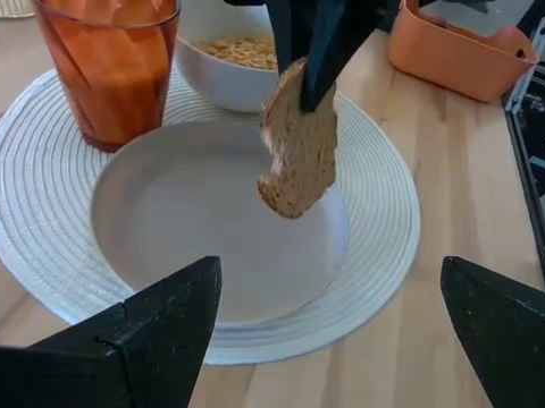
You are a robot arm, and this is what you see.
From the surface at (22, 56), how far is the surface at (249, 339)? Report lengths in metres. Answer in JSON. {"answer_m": 0.343}
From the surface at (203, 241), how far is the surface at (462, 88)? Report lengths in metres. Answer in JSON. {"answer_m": 0.457}
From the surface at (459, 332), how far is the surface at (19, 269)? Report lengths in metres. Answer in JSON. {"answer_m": 0.245}
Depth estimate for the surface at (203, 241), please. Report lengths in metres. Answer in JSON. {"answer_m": 0.266}
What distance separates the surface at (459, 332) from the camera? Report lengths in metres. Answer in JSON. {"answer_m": 0.094}
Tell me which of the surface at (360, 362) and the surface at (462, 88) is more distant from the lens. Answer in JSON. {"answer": "surface at (462, 88)"}
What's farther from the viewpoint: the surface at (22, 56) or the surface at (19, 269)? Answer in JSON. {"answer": "surface at (22, 56)"}
